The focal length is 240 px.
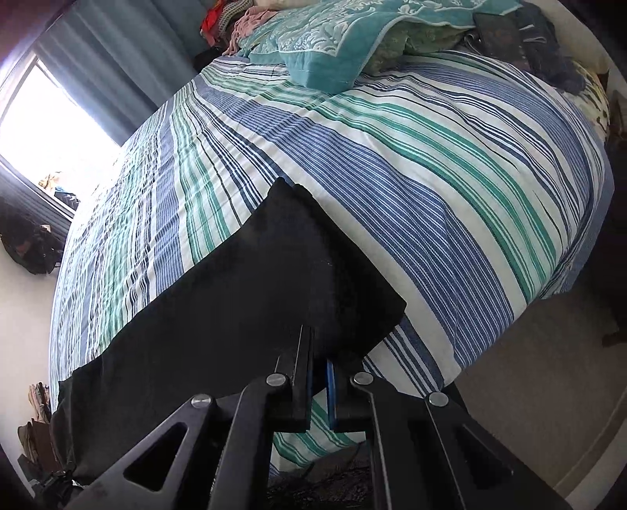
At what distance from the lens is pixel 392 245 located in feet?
0.471

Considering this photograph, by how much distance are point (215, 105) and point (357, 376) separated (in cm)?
68.3

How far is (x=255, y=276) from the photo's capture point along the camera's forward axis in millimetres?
156

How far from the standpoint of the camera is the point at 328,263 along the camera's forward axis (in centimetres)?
13.4

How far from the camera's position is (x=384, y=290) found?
0.133 metres

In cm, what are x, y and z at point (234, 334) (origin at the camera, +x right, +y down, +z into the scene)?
(-5.4, 4.2, 14.8)

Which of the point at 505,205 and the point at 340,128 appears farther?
the point at 340,128

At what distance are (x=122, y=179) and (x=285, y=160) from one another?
31.38 inches

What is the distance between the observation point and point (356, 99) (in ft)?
0.763

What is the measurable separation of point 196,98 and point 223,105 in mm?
357

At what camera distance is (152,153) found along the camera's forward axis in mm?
563

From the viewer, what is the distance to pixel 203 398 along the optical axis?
63mm

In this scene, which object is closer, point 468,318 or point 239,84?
point 468,318

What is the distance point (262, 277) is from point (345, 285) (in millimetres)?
56

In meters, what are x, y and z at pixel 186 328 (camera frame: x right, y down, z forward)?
(-0.104, 0.047, 0.167)

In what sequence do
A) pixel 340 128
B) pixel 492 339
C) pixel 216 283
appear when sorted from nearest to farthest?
pixel 492 339, pixel 216 283, pixel 340 128

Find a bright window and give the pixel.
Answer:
(51, 133)

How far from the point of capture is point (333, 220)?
169 mm
